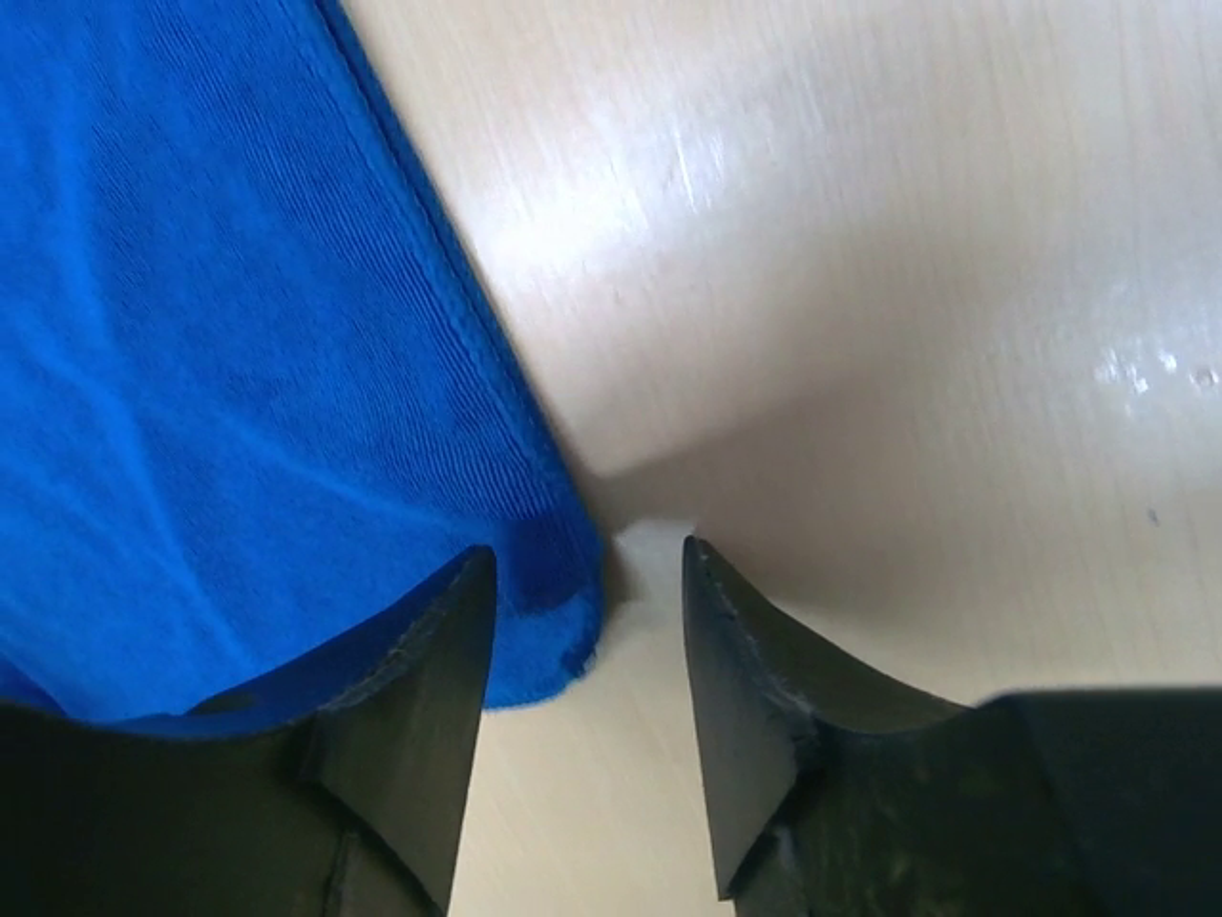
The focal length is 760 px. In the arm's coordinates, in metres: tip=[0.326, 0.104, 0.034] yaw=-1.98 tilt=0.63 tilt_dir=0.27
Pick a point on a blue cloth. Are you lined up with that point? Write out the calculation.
Blue cloth: at (270, 411)
Going straight down, the gripper lands at: (601, 548)
Gap right in the image ≈ -0.083 m
Gap up in the image ≈ 0.020 m
Image right, in the arm's axes = (cos(yaw), sin(yaw)) = (cos(-1.98), sin(-1.98)) = (-0.398, -0.917)
Image up, in the arm's axes = (-sin(yaw), cos(yaw)) = (0.917, -0.398)
Move = gap right × image right + gap up × image up = -0.083 × (-0.398, -0.917) + 0.020 × (0.917, -0.398) = (0.051, 0.068) m
Goal = tip + move = (0.326, 0.104) + (0.051, 0.068) = (0.377, 0.172) m
Distance to move = √(0.051² + 0.068²) = 0.085 m
Lined up (within 0.02 m)? 0.085 ≥ 0.02, so no
